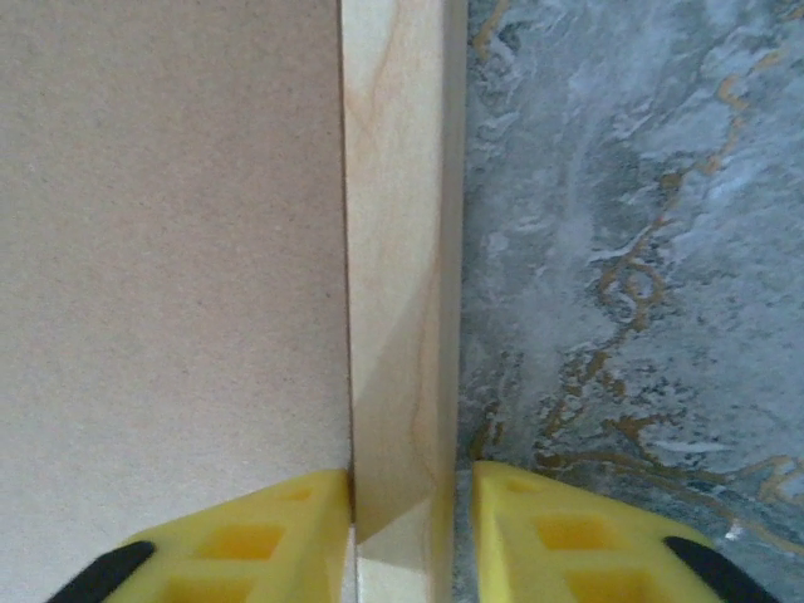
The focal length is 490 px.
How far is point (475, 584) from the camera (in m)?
0.101
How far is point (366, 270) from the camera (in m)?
0.081
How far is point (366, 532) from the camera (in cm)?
9.2
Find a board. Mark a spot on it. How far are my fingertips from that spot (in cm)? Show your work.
Where the fingertips would meet: pixel (409, 487), depth ~ 9.3 cm
Board: pixel (403, 47), depth ~ 7.2 cm
Ahead = object depth - fingertip depth = 7.2 - 9.3 = -2.1 cm
Right of the fingertips ~ -0.1 cm
Down from the fingertips ~ -7.3 cm
Total distance = sqrt(ahead**2 + right**2 + down**2) = sqrt((-2.1)**2 + (-0.1)**2 + (-7.3)**2) = 7.6 cm
